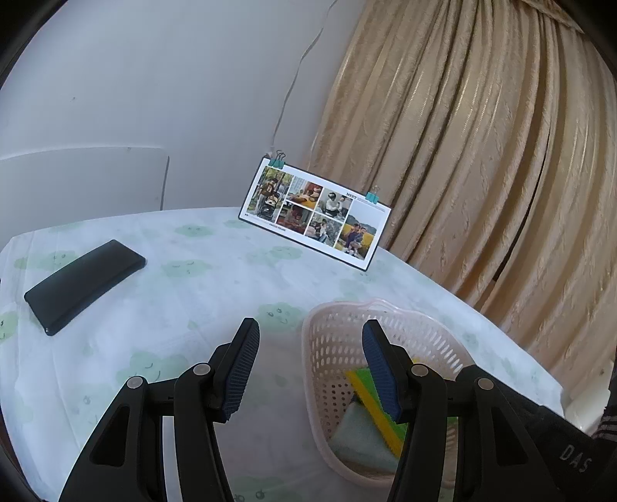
Find the distance between the photo card at <314, 216> and the beige curtain at <481, 154>. Measure in millimetres.
780 mm
please estimate depth for the beige curtain at <481, 154>
Measure in millimetres.
685 mm
Check whether the width of the photo card at <314, 216> is under 310 mm. True or false?
true
